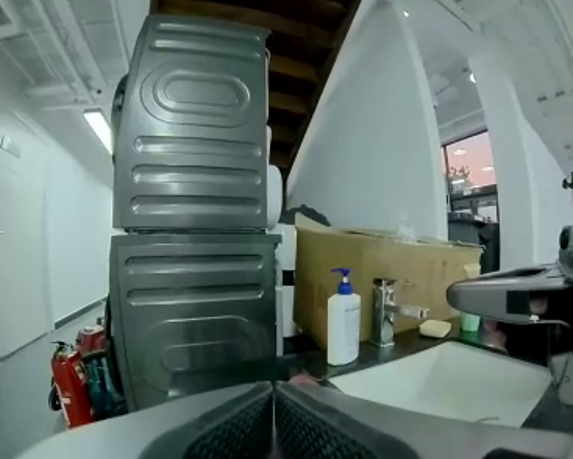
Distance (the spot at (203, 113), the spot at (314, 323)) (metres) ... 0.851
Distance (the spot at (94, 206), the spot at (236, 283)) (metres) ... 3.780
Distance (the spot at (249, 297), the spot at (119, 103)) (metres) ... 0.783
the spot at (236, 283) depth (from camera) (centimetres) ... 70.1
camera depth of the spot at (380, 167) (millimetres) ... 1403
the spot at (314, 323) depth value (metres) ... 0.868
